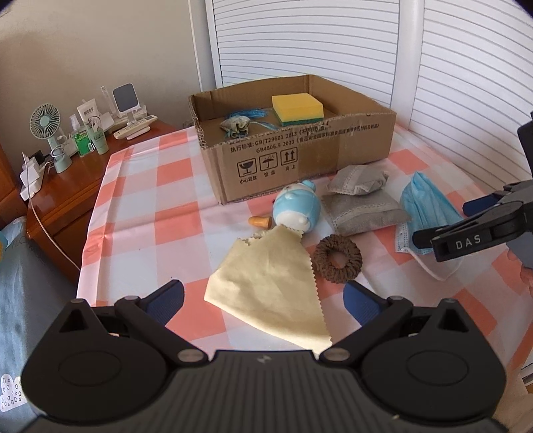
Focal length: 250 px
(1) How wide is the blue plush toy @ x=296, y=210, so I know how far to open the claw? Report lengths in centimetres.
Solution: Approximately 4.2 cm.
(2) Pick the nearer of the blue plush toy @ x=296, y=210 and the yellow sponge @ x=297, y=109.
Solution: The blue plush toy is nearer the lens.
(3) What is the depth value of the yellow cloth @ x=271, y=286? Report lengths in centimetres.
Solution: The depth is 19.2 cm.
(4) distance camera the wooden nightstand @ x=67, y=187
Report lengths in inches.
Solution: Roughly 18.0 in from the viewpoint.
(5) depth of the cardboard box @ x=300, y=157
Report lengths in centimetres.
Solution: The camera is 26.5 cm from the cardboard box @ x=300, y=157.
